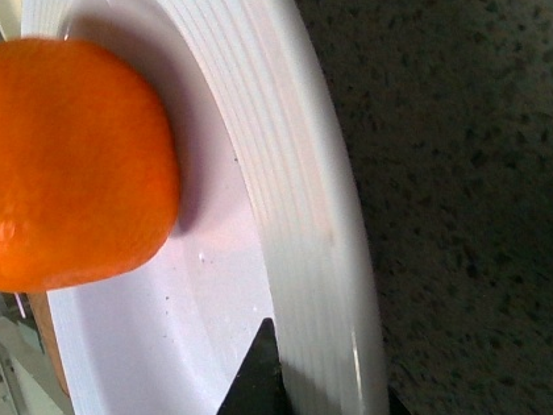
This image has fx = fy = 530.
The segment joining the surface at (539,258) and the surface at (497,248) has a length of 0.7 centimeters.
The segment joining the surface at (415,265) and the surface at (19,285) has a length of 9.7 centimeters.
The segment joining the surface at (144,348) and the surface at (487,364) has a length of 13.6 centimeters.
